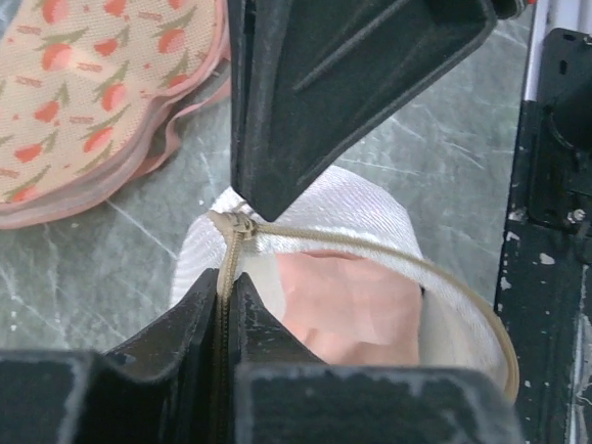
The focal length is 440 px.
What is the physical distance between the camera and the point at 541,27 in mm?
456

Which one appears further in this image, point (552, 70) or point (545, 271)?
point (552, 70)

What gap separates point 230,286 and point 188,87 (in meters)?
0.299

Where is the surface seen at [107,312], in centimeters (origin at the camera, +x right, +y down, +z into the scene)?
(-14.9, 7.2, 33.4)

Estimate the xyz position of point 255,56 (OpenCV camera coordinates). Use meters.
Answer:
(-0.010, -0.041, 0.110)

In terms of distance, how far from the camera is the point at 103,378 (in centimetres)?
3.5

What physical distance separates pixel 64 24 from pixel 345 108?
36.3cm

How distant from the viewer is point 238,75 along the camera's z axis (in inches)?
4.75

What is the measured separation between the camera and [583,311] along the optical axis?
1.206 ft

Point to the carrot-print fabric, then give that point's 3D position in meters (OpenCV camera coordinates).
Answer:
(80, 92), at (-0.189, -0.113, 0.367)

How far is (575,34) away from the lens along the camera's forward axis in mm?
446

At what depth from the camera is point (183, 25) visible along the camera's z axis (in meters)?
0.395

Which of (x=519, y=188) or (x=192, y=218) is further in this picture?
(x=519, y=188)

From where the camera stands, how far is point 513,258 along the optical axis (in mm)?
379

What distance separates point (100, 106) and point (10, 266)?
0.153 metres

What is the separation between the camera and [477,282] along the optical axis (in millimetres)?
371

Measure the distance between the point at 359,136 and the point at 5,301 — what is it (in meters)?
0.332

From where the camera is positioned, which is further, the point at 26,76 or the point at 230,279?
the point at 26,76
